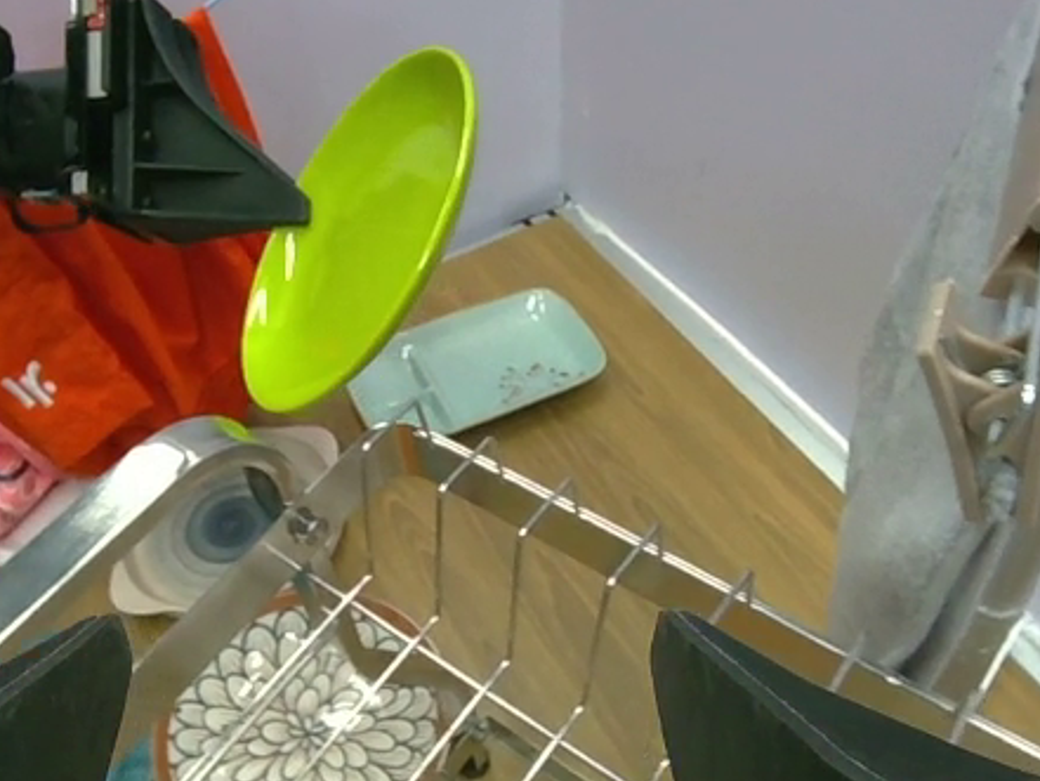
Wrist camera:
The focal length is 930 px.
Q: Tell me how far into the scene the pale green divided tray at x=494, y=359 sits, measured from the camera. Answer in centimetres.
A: 83.9 centimetres.
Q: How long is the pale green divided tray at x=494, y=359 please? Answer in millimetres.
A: 222 millimetres.
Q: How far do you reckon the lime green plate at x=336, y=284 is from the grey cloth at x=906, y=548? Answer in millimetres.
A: 227 millimetres.
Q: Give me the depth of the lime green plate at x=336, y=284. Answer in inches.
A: 14.5 inches.
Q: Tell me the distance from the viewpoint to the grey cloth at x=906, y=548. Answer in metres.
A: 0.252 metres.
